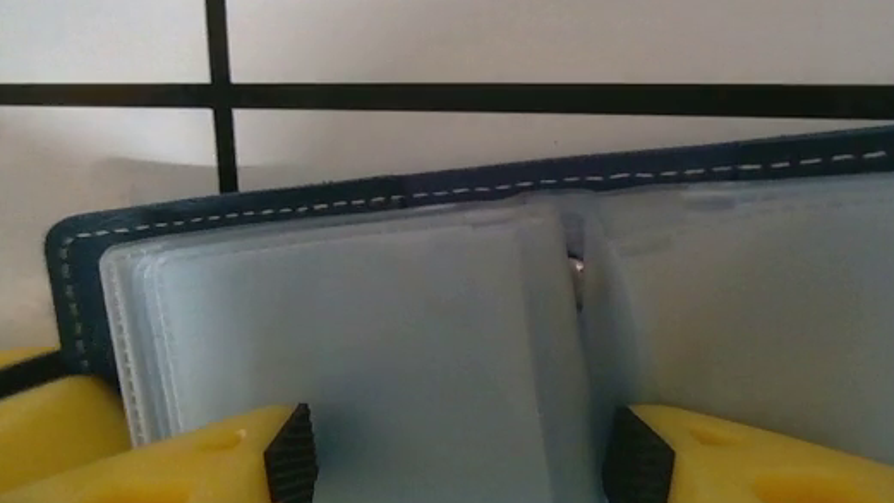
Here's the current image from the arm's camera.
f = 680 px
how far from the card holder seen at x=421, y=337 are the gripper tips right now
Around 0.7 inches, I'd say.
